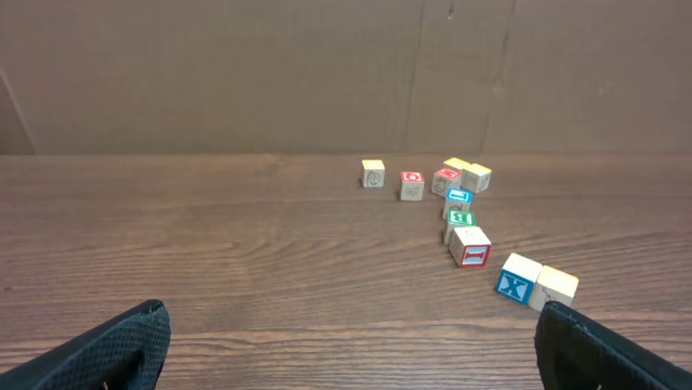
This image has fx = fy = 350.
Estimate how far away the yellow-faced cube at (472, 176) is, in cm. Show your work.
Real span ≈ 3.7 cm
Opposite edges: (463, 173), (488, 182)
Apparent span = √((488 − 463)² + (182 − 173)²) = 27 px
Depth = focal length × real span ÷ apparent span = 350 × 3.7 ÷ 27 = 48.0 cm
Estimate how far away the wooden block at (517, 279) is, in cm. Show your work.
Real span ≈ 4.0 cm
Opposite edges: (510, 297), (526, 258)
Apparent span = √((526 − 510)² + (297 − 258)²) = 42 px
Depth = focal length × real span ÷ apparent span = 350 × 4.0 ÷ 42 = 33.3 cm
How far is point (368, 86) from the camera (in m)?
0.569
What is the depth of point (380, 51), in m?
0.543
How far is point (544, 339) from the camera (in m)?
0.084
